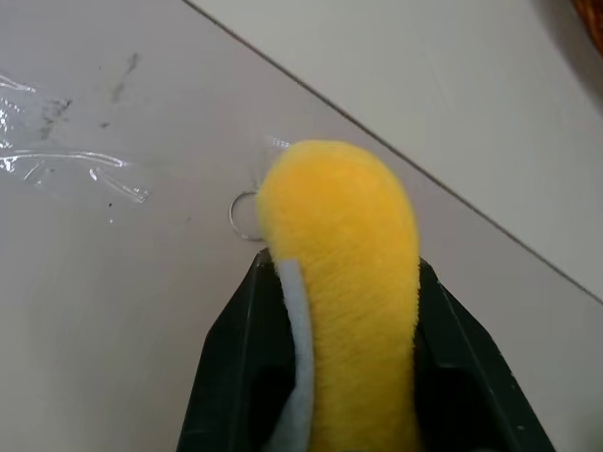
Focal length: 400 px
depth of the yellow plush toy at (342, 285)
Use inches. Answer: roughly 2.6 inches
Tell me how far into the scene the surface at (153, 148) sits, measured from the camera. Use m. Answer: roughly 0.126 metres
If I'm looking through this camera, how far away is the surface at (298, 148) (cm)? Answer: roughly 8.3 centimetres
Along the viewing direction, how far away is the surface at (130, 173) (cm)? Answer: roughly 12.1 centimetres
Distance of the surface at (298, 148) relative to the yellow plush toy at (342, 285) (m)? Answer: roughly 0.032 metres
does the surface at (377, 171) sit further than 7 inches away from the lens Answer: no
